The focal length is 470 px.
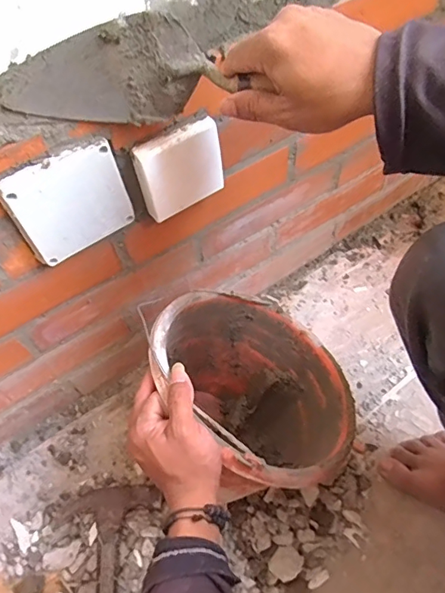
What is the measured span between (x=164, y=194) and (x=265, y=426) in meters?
0.328

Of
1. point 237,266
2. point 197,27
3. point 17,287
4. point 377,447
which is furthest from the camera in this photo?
point 237,266

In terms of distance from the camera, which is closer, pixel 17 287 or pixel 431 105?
pixel 431 105

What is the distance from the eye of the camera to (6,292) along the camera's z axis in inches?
18.67

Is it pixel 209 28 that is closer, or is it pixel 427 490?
pixel 209 28

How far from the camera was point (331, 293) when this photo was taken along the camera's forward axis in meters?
0.759

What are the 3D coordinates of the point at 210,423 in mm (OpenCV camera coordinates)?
(-11, 115, 424)

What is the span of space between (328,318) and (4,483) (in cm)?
52.0

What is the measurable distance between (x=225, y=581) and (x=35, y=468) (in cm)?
39.0

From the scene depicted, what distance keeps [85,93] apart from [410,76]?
9.52 inches

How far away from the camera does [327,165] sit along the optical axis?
63.1cm

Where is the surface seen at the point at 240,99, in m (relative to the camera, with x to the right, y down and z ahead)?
(0.013, -0.148, 0.351)

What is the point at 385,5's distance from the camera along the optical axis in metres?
0.499

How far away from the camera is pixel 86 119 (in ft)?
1.280

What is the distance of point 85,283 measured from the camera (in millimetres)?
528

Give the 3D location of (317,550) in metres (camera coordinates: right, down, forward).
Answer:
(0.113, 0.301, 0.555)

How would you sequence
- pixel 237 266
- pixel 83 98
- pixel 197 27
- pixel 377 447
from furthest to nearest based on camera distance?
pixel 237 266 > pixel 377 447 > pixel 197 27 > pixel 83 98

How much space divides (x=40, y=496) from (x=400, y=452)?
473 mm

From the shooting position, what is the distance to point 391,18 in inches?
20.33

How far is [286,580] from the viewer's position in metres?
0.528

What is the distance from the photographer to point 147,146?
440mm

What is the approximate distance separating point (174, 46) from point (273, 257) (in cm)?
40.6

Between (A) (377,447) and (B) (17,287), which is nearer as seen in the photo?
(B) (17,287)
